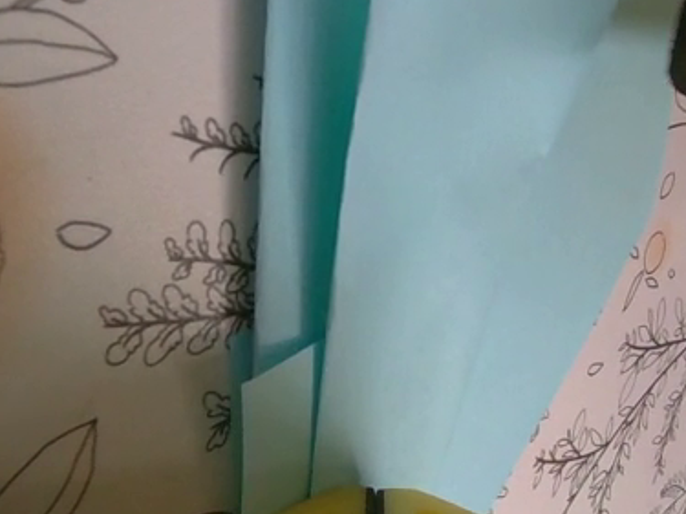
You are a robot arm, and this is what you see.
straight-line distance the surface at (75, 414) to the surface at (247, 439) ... 0.020m
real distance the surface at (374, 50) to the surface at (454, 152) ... 0.018m
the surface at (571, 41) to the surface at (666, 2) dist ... 0.033m
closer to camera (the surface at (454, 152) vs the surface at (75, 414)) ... The surface at (75, 414)
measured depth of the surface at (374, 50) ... 0.080m
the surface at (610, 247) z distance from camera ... 0.129m
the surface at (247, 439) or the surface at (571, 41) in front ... The surface at (247, 439)
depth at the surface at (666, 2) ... 0.124m
